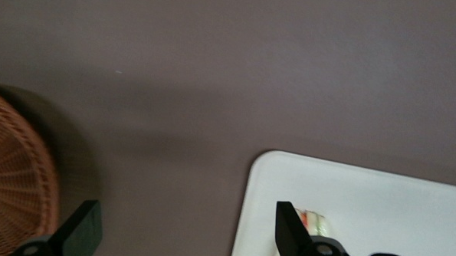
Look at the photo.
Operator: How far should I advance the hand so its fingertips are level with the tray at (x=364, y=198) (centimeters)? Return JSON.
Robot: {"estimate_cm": 20.9}
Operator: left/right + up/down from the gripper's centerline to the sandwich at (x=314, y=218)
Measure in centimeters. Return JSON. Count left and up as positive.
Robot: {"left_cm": -14.8, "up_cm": -13.0}
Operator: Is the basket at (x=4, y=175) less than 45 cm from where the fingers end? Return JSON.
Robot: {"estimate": true}
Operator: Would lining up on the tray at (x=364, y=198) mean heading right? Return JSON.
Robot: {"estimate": true}
